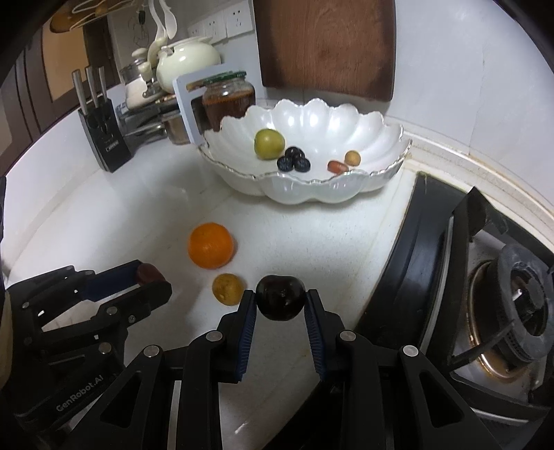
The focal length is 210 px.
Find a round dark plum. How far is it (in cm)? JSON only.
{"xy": [280, 302], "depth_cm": 11.0}
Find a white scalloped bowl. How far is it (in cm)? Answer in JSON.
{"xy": [374, 132], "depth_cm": 29.2}
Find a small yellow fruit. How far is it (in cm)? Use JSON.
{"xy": [227, 288], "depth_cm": 16.2}
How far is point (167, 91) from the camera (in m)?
0.37
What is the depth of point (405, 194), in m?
0.25
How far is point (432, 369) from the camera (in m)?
0.05
